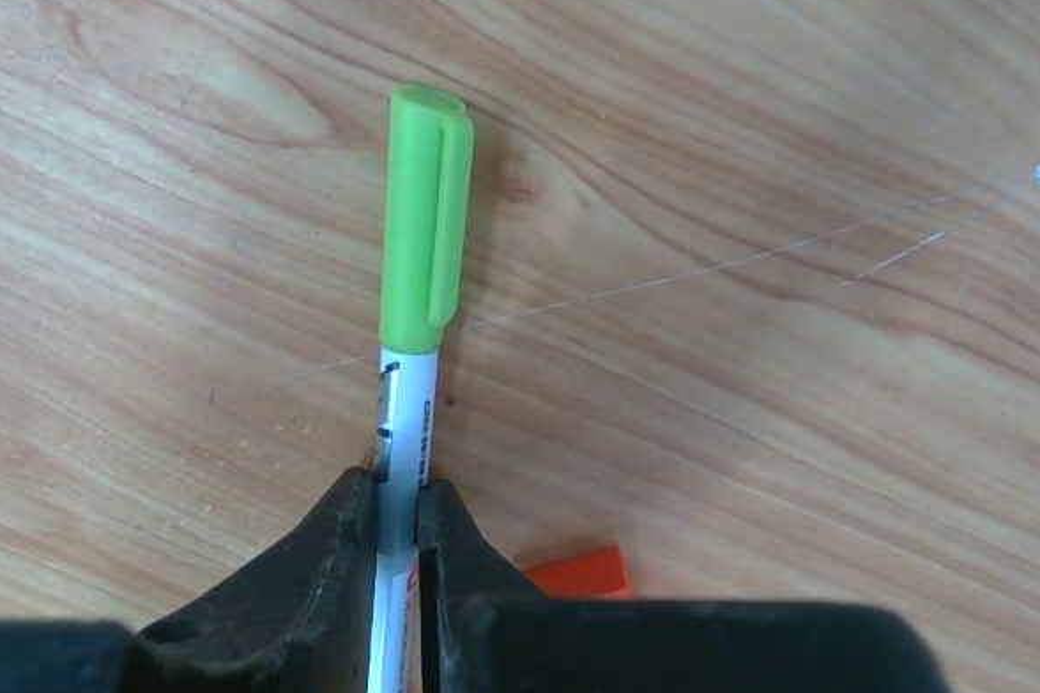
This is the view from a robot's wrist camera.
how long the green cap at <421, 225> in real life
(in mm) 41
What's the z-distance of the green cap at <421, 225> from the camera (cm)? 11.7
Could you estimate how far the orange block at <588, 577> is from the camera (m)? 0.149
